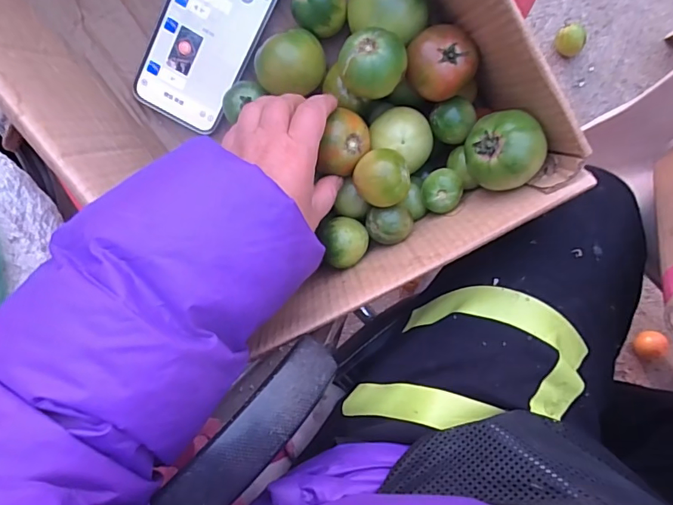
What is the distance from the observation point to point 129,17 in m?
0.41

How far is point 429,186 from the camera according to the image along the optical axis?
370mm

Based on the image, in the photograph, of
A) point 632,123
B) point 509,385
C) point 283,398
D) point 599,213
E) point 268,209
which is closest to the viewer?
point 268,209

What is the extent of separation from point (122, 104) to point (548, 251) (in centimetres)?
39.2

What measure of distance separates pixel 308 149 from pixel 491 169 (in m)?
0.13

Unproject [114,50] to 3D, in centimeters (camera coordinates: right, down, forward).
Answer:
(-19.8, -18.0, 41.3)

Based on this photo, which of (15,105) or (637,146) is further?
(637,146)

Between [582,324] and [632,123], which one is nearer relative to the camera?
[582,324]

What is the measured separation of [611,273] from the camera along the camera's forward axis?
1.236 ft

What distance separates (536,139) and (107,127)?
0.33 m

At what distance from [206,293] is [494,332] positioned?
22.6 centimetres

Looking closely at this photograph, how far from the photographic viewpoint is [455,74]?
1.136ft

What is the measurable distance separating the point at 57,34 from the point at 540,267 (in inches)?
17.64

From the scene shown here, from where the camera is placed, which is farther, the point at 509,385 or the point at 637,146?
the point at 637,146

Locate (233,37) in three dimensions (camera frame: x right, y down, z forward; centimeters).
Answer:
(-8.9, -18.6, 40.0)

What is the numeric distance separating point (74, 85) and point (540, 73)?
1.157ft

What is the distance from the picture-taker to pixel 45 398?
23.0 cm

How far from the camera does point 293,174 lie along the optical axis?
0.985ft

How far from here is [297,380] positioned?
12.08 inches

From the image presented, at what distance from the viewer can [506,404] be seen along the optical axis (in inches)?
13.84

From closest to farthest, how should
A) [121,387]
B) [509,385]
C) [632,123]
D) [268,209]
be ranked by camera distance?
[121,387] < [268,209] < [509,385] < [632,123]

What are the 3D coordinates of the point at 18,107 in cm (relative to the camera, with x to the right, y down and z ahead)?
(-20.6, -9.4, 30.0)

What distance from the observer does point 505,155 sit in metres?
0.33
